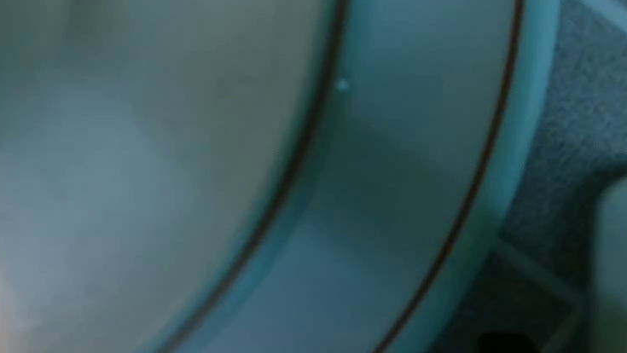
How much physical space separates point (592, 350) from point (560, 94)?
41 mm

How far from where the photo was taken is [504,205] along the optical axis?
11.6cm

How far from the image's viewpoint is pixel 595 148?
11.9 cm

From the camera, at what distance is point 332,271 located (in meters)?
0.121

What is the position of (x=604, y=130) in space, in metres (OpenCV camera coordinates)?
(0.045, -0.007, 0.118)

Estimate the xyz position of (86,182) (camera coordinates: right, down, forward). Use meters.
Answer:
(-0.036, 0.001, 0.127)

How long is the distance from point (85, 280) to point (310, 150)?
0.043 m

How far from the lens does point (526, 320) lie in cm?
12.6

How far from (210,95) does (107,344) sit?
0.045m

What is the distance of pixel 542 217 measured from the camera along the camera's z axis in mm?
122

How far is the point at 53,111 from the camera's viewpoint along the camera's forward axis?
127 mm

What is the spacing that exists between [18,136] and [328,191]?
0.168ft

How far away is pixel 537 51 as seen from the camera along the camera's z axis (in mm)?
110

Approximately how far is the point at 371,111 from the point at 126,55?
3.9 cm

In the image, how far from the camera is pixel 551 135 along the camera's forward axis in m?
0.120

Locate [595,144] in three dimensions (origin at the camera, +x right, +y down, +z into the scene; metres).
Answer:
(0.044, -0.005, 0.119)

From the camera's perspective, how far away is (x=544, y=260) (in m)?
0.124
